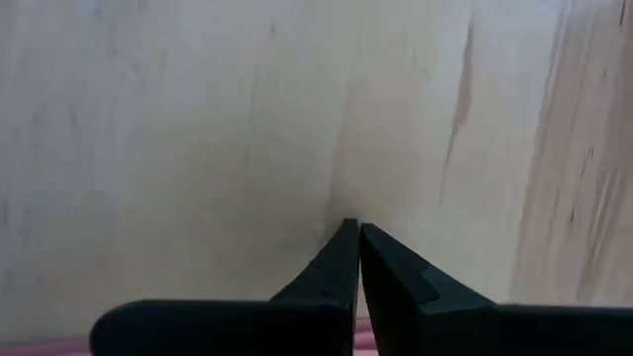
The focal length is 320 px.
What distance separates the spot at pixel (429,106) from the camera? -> Around 4.1 in.
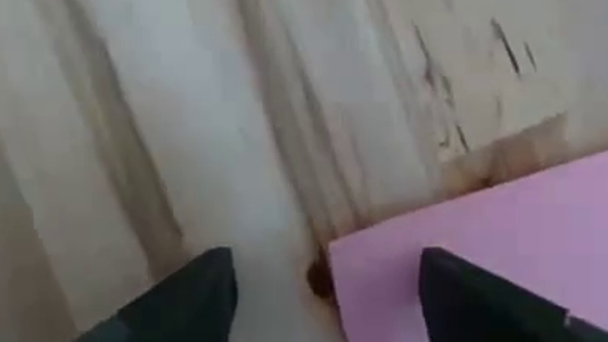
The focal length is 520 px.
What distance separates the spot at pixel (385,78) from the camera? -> Around 4.7 in.
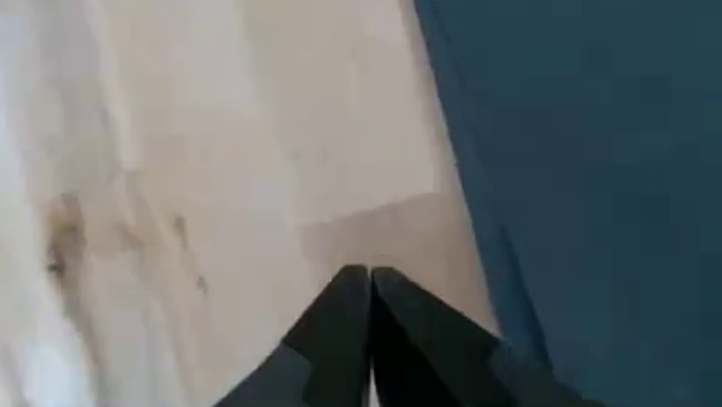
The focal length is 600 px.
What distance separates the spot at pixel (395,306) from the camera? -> Around 3.5 in.
